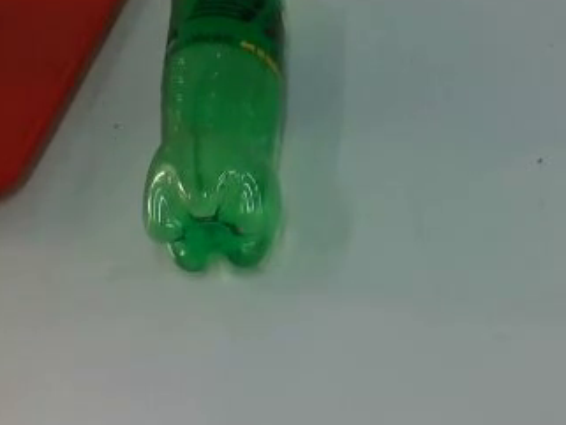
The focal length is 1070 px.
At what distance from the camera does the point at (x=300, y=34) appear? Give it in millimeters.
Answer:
~606 millimeters
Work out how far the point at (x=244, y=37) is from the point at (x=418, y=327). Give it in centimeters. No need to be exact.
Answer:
~16 centimeters
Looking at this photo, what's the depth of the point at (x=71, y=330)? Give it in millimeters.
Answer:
~484 millimeters
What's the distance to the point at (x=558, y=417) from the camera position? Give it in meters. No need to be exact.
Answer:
~0.43 meters
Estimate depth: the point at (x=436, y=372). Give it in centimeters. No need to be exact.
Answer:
~45 centimeters
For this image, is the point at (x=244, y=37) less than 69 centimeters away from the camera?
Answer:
yes
